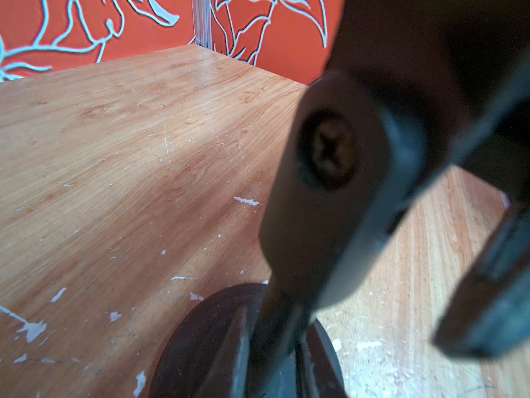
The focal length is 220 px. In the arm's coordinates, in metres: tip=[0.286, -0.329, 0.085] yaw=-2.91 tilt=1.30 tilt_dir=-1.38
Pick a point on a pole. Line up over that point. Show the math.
Pole: pixel (229, 365)
Spot straight below the gripper: (257, 365)
Gap right in the picture ≈ -0.014 m
Gap up in the picture ≈ -0.022 m
Picture right, in the arm's axes = (cos(yaw), sin(yaw)) = (cos(-2.91), sin(-2.91)) = (-0.973, -0.230)
Picture up, in the arm's axes = (-sin(yaw), cos(yaw)) = (0.230, -0.973)
Move = gap right × picture right + gap up × picture up = -0.014 × (-0.973, -0.230) + (-0.022) × (0.230, -0.973) = (0.009, 0.025) m
Goal = tip + move = (0.286, -0.329) + (0.009, 0.025) = (0.295, -0.304) m
Distance to move = √(0.009² + 0.025²) = 0.027 m
Lined up already (within 0.02 m)? 0.027 ≥ 0.02, so no
